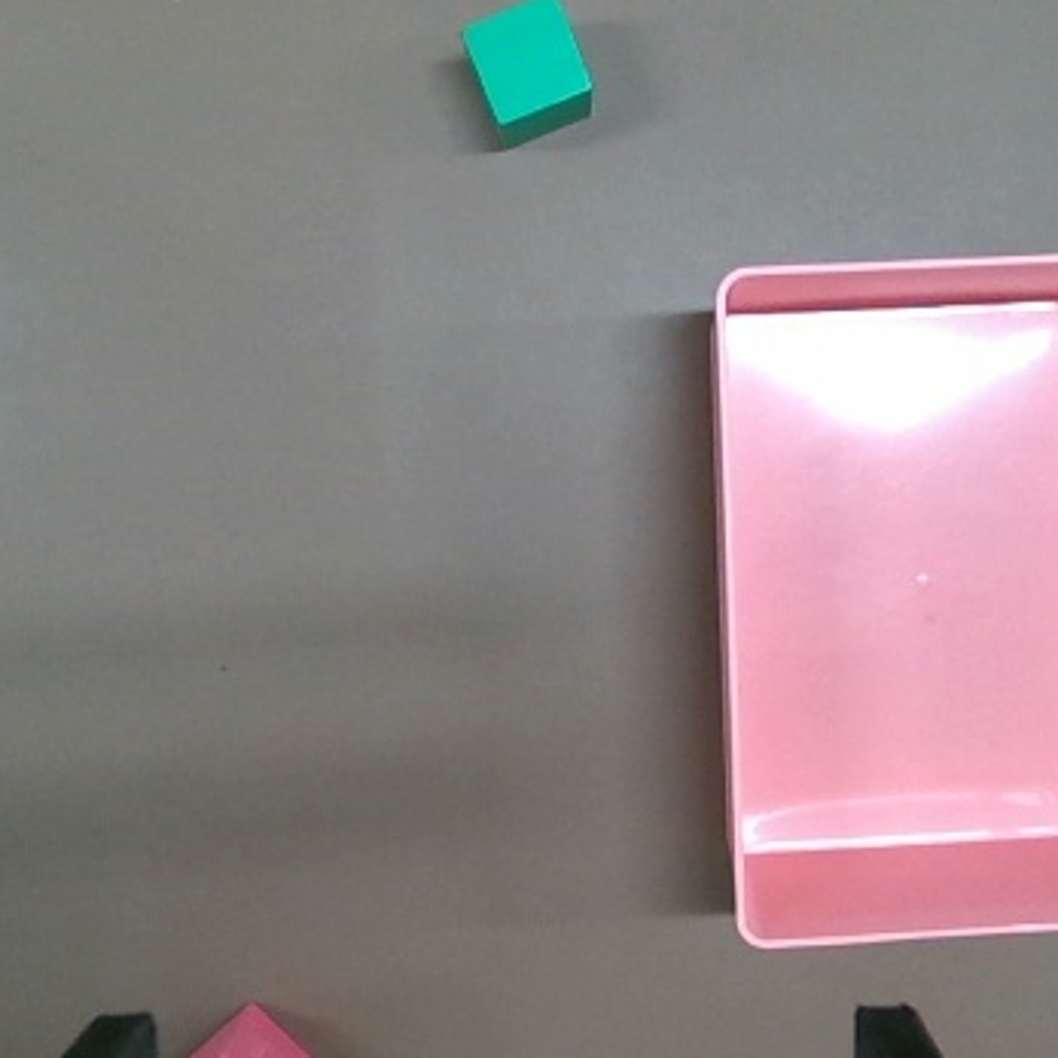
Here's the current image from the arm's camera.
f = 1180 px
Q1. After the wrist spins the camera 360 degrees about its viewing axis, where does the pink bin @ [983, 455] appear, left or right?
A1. right

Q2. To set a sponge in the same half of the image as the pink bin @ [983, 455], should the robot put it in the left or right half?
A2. right

